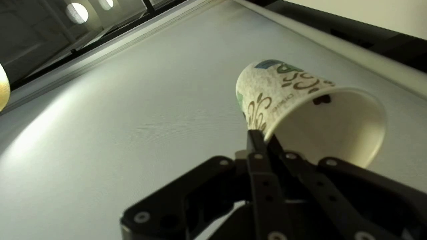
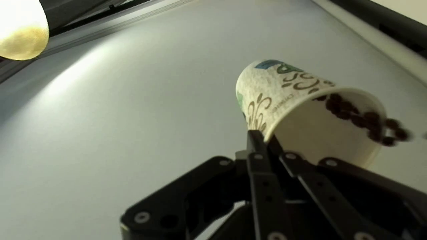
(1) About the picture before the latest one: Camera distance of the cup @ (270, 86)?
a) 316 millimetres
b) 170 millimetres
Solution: b
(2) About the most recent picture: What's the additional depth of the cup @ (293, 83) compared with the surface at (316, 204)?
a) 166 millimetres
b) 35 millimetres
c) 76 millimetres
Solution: c
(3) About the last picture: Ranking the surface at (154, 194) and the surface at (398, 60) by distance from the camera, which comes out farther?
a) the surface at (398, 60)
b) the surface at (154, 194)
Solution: a
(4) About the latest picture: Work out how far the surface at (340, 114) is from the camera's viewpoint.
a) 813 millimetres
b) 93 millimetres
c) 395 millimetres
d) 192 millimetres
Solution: d
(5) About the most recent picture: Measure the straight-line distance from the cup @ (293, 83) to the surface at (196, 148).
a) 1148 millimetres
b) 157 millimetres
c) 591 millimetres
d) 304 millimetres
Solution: d
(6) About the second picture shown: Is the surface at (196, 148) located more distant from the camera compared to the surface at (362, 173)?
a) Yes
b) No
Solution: a
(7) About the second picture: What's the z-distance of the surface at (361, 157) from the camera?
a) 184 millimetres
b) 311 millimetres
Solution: a
